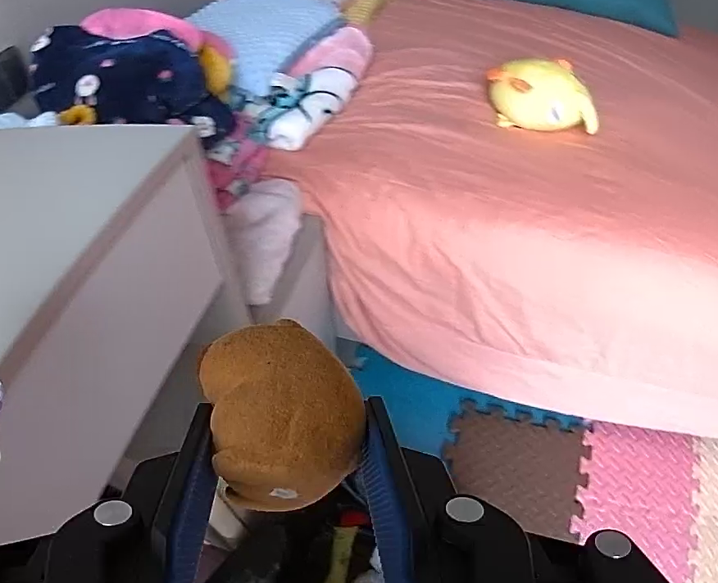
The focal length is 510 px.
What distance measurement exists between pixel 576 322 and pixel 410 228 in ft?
1.052

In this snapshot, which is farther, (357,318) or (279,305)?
(357,318)

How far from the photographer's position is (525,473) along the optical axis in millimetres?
917

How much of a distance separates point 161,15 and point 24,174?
1.471 ft

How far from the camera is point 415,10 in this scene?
1396 millimetres

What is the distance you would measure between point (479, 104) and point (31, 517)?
0.992 m

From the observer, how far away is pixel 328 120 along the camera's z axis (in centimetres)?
89.5

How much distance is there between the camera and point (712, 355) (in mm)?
733

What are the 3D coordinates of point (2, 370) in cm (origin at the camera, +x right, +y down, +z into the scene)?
(-20.5, 4.7, 23.7)

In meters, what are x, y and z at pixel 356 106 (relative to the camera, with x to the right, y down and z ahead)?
(0.001, -0.362, 0.946)

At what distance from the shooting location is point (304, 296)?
78.6 centimetres

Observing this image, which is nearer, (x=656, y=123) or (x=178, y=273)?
(x=178, y=273)

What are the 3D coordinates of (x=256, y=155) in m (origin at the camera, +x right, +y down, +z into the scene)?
(-0.162, -0.221, 0.781)

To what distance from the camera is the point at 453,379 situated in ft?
3.178

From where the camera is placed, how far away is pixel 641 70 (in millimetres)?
1118

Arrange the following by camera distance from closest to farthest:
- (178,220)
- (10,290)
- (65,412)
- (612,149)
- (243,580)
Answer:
(10,290), (65,412), (178,220), (243,580), (612,149)

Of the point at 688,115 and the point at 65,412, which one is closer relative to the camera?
the point at 65,412

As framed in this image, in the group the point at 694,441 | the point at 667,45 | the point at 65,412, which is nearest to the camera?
the point at 65,412

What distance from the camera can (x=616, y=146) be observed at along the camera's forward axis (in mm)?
854

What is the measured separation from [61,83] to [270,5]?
1.775ft

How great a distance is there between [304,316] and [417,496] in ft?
2.387

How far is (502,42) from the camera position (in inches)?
47.40

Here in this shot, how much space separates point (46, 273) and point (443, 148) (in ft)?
2.317
